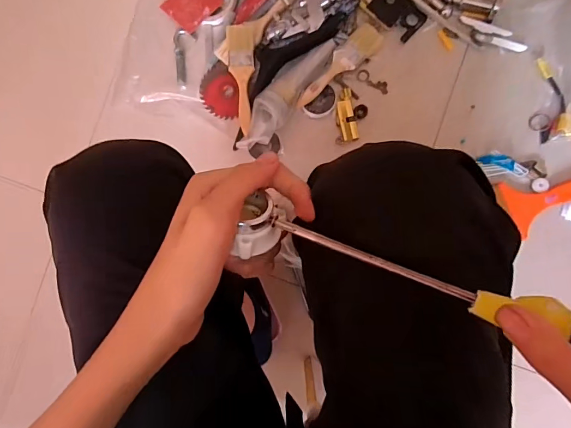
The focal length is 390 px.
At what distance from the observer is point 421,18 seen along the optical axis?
2.295 feet

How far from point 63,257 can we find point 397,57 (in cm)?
64.8

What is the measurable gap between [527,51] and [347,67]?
0.977 feet

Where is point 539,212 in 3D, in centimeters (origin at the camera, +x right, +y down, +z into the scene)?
(40.5, -0.3, 68.9)

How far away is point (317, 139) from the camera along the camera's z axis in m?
0.70

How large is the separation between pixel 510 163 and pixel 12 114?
1.34 meters

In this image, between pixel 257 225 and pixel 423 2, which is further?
pixel 423 2

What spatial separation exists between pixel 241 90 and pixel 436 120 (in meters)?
0.34

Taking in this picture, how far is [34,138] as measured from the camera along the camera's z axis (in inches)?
47.37

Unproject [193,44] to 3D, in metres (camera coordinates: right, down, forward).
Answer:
(-0.176, -0.321, 0.713)

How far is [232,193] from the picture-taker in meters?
0.20

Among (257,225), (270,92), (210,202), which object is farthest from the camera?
(270,92)

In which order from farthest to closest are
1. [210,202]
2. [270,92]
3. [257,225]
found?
[270,92] → [257,225] → [210,202]

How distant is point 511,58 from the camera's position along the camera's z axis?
2.297ft

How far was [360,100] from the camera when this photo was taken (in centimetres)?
70.7

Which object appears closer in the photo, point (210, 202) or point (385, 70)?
point (210, 202)

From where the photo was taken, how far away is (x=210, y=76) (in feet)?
2.28

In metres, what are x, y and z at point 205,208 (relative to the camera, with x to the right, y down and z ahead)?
(-0.041, -0.003, 0.190)

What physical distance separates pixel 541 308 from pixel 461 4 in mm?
688

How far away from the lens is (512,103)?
0.70 metres

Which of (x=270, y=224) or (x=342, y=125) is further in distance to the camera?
(x=342, y=125)

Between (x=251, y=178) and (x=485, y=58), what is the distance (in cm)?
64.9

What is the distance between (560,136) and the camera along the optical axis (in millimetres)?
692
